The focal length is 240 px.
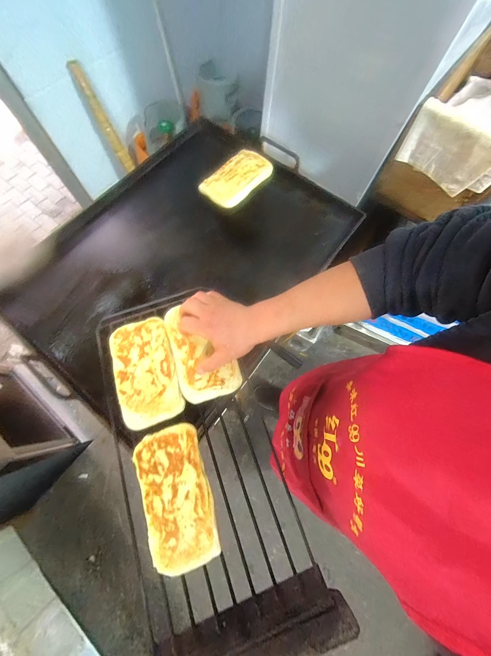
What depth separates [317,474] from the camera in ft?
1.320

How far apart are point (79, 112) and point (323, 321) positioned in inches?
49.13

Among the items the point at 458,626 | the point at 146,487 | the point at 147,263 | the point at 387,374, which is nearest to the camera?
the point at 458,626

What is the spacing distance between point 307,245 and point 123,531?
1.483 meters

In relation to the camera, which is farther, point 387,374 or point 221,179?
point 221,179

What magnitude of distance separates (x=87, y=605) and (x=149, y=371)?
1.307 metres

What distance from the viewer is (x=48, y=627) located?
2.599 ft

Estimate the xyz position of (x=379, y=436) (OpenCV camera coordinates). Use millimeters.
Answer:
(154, 125, 272)

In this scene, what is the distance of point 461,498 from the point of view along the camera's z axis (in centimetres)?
18.2

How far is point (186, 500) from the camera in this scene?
0.335 m

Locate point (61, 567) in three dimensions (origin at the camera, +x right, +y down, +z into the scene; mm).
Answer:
(-783, 1016, 1007)

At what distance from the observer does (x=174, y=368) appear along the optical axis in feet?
1.303

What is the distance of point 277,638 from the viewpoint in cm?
27.8

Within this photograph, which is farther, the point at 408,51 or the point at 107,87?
the point at 107,87

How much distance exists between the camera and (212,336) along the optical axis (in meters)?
0.368

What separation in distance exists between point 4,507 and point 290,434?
1.187 metres

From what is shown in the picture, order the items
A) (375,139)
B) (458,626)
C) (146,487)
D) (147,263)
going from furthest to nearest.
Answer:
(375,139) > (147,263) > (146,487) > (458,626)

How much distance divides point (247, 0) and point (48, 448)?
6.507ft

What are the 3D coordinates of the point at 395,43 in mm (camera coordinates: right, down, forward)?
(366, -693, 579)

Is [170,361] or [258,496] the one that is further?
[258,496]

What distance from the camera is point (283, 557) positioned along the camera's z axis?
3.532 feet

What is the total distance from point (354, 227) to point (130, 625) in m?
1.692

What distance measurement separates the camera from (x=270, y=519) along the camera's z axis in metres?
1.127
